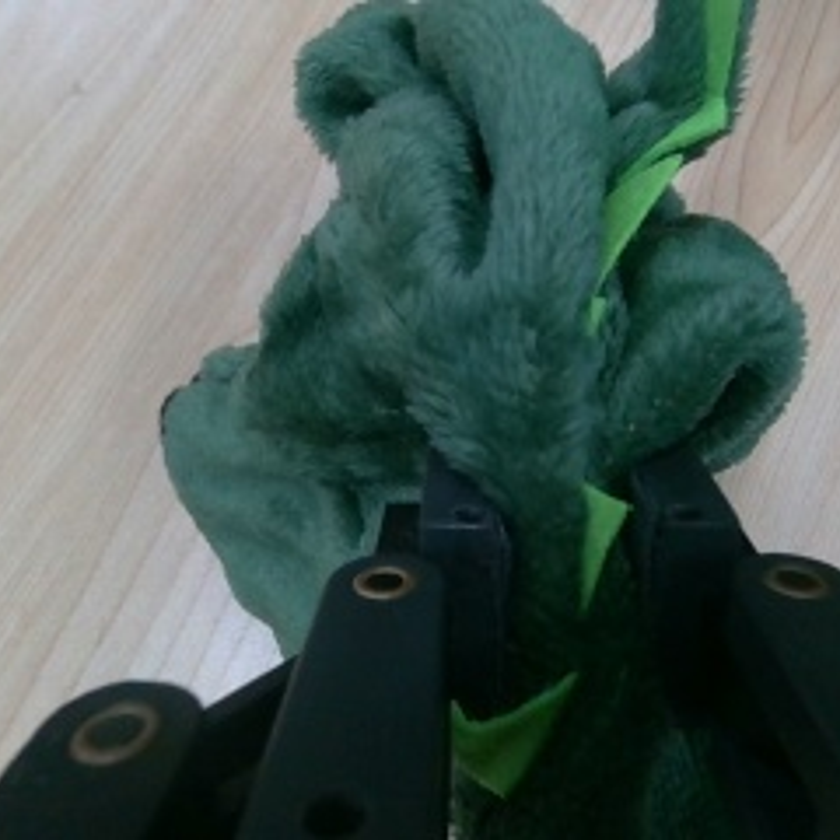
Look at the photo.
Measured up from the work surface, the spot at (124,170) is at 0.000m.
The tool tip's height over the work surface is 0.101m.
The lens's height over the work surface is 0.214m.
